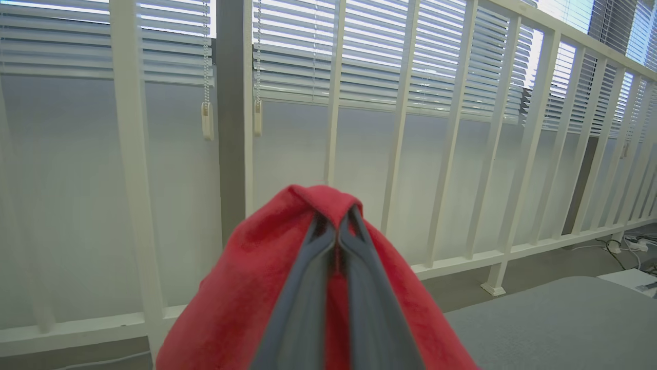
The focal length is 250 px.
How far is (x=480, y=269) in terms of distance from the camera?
110.1 centimetres

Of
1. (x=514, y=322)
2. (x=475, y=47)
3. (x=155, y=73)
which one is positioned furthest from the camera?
(x=475, y=47)

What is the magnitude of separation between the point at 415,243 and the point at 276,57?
77.5 centimetres

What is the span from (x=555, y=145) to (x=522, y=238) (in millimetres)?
428

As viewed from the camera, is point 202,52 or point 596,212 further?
point 596,212

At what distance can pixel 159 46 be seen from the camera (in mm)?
523

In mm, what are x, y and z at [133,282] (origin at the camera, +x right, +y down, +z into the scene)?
(-571, 288, 719)

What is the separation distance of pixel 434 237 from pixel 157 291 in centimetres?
79.5

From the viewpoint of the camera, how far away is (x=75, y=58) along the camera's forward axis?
1.564 feet

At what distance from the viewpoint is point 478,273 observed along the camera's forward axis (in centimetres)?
111.3

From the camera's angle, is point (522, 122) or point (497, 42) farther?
point (522, 122)

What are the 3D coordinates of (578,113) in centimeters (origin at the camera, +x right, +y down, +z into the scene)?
(107.4, -30.2, 103.2)

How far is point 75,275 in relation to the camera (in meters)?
0.678

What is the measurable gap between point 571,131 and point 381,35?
993mm

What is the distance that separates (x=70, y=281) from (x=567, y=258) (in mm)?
2125

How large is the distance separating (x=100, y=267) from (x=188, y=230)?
9.87 inches

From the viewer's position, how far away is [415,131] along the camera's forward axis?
2.645 feet

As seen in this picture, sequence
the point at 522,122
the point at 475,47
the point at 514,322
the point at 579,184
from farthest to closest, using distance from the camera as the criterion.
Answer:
1. the point at 579,184
2. the point at 522,122
3. the point at 475,47
4. the point at 514,322

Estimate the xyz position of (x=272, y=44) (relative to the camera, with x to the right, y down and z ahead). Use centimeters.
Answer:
(-12.8, -32.4, 58.1)

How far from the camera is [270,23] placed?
56.4 centimetres

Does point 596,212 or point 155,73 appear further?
point 596,212

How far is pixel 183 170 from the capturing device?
720 millimetres

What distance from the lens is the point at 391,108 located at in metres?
0.746
